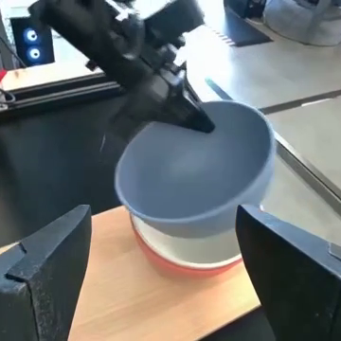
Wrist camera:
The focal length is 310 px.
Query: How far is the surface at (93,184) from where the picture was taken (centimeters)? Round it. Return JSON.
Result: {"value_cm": 53}
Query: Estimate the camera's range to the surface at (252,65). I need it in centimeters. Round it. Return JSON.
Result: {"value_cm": 302}
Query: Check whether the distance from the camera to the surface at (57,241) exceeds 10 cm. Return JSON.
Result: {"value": false}
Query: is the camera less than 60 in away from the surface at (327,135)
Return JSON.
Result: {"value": false}
